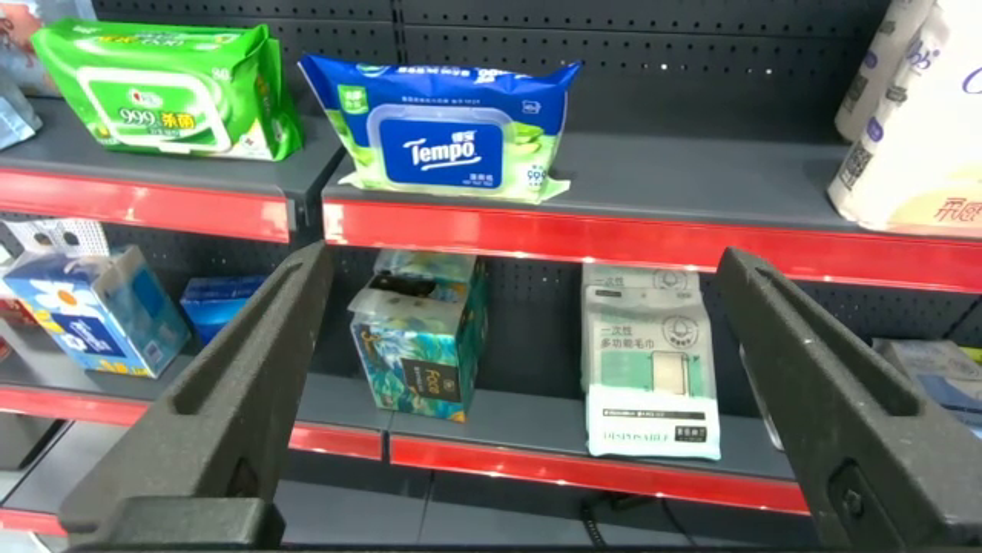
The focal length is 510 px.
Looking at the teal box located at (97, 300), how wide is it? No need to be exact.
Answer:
20 cm
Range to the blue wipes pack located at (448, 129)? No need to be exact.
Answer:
38 cm
